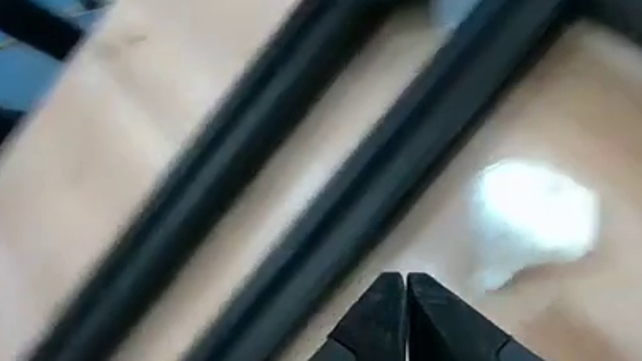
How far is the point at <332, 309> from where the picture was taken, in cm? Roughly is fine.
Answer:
roughly 16 cm
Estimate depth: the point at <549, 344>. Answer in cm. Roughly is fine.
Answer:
roughly 13 cm
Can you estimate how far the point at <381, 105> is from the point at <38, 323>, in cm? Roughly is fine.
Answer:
roughly 17 cm
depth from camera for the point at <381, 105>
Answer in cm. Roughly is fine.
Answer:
roughly 18 cm
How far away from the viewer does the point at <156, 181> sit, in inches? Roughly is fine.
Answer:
roughly 9 in
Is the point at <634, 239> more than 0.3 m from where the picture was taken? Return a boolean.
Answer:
false
